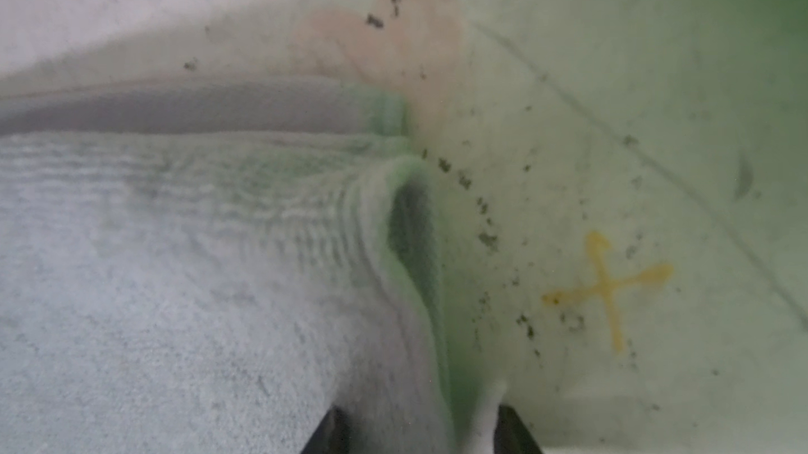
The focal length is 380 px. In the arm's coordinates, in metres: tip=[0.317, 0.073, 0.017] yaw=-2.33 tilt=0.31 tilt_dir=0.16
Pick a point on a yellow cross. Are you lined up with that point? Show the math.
Yellow cross: at (652, 276)
Going straight down, the gripper lands at: (415, 429)
Error right in the image ≈ 0.049 m
Error up in the image ≈ 0.041 m
Image right, in the arm's axes = (cos(yaw), sin(yaw)) = (cos(-2.33), sin(-2.33)) = (-0.688, -0.725)
Image up, in the arm's axes = (-sin(yaw), cos(yaw)) = (0.725, -0.688)
Move = error right · image right + error up · image up = 0.049 · (-0.688, -0.725) + 0.041 · (0.725, -0.688) = (-0.004, -0.064) m
Goal = tip + move = (0.317, 0.073) + (-0.004, -0.064) = (0.313, 0.009) m
Length of the move = √((-0.004)² + (-0.064)²) = 0.064 m
Lined up (within 0.02 m)? 0.064 ≥ 0.02, so no
